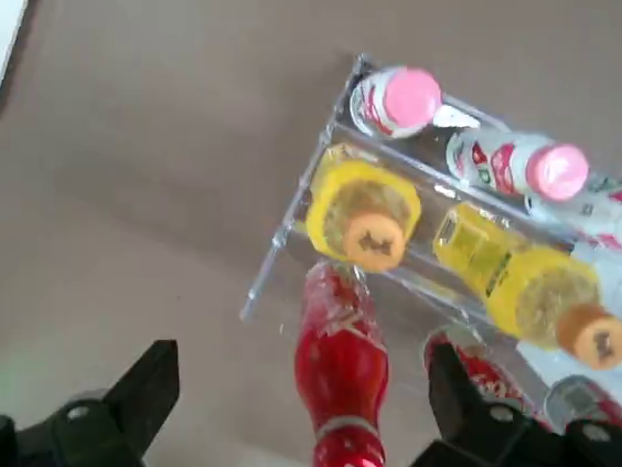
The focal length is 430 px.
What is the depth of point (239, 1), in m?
0.47
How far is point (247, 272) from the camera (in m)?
0.53
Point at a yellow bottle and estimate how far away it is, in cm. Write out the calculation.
Pixel: (539, 294)
Endpoints: (511, 334), (553, 250)
Size in pixels = sqrt((553 - 511)^2 + (334 - 250)^2) = 94 px
Actual size: about 5.8 cm
Distance = focal length * actual size / size in pixels = 430 * 5.8 / 94 = 26.5 cm
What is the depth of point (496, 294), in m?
0.27
